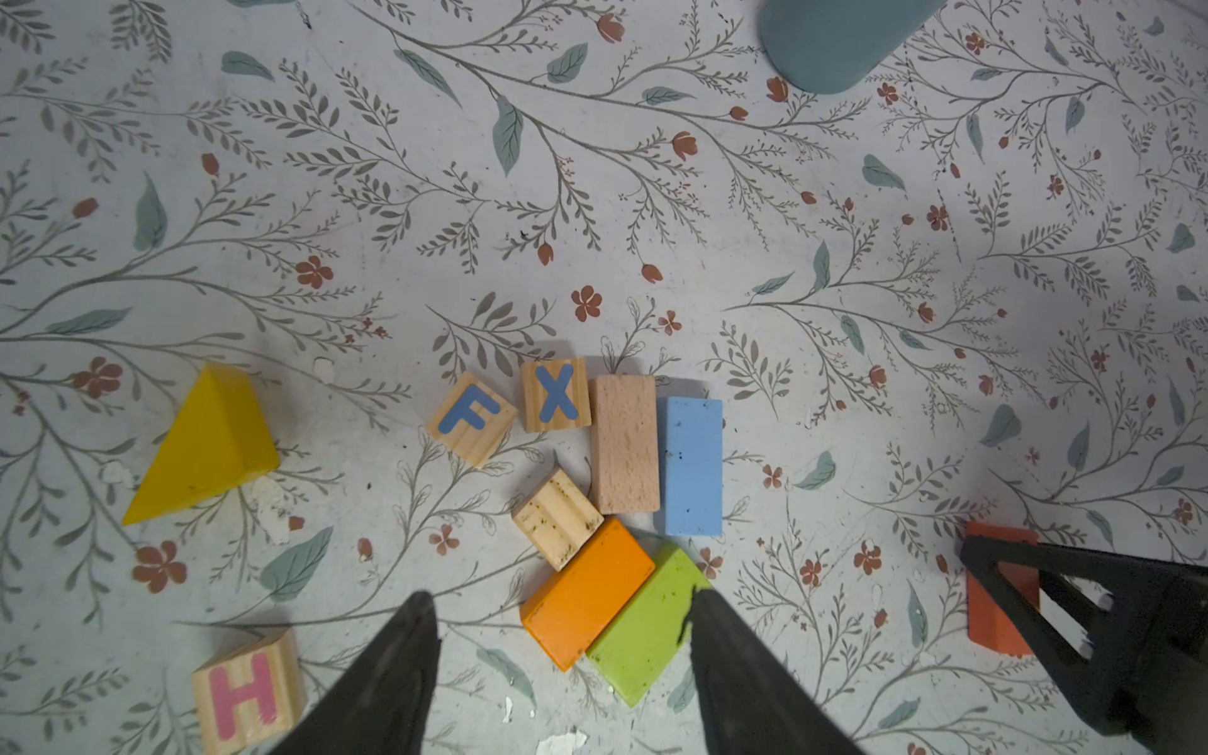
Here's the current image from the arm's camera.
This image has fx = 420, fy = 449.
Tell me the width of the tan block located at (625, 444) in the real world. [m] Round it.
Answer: roughly 0.03 metres
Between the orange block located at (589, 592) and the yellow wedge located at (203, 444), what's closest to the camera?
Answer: The yellow wedge is closest.
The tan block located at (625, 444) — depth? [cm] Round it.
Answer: 20 centimetres, roughly.
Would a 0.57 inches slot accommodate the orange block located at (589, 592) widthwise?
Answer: No
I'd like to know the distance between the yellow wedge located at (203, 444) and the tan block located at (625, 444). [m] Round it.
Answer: Just about 0.16 metres.
